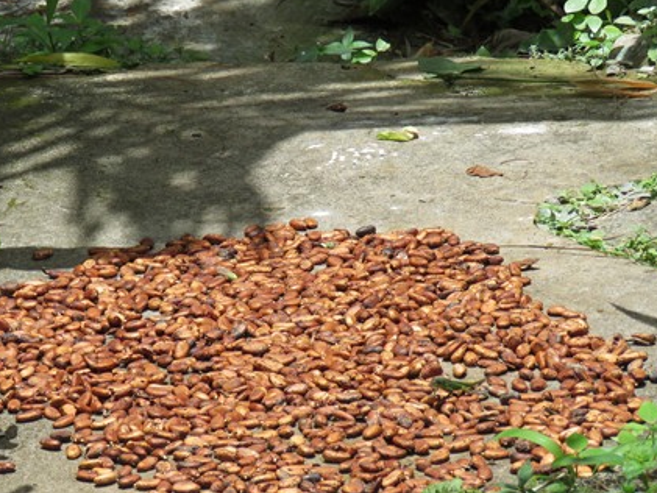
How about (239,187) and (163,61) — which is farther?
(163,61)

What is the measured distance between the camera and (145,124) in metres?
4.86

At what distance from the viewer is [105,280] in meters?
3.85

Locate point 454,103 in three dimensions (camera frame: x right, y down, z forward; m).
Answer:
(0.45, -0.51, 4.93)

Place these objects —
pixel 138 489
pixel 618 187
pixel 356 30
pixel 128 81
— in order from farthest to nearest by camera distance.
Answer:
pixel 356 30, pixel 128 81, pixel 618 187, pixel 138 489

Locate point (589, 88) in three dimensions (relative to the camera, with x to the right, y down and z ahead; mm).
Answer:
(950, -577, 5023)

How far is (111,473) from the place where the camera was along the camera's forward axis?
296cm

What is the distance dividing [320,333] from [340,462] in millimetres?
574

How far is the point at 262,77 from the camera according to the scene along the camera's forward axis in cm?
535

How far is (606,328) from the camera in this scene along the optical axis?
3.42 metres

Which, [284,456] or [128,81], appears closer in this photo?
[284,456]

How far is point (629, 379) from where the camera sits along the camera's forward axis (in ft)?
10.4

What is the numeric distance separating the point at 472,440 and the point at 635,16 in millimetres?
3236

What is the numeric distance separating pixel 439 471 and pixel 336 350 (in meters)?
0.60

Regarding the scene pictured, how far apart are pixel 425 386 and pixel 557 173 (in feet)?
4.25

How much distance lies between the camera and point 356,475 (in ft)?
9.51

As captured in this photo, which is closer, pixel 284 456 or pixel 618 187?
pixel 284 456

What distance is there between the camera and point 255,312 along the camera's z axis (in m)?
3.62

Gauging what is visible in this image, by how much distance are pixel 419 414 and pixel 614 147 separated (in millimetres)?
1631

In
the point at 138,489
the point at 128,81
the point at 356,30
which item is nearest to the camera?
the point at 138,489

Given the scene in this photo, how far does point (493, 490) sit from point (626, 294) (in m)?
0.95

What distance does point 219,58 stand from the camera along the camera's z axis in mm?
6459

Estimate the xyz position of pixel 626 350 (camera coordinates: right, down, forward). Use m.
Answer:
(0.72, 0.25, 3.29)
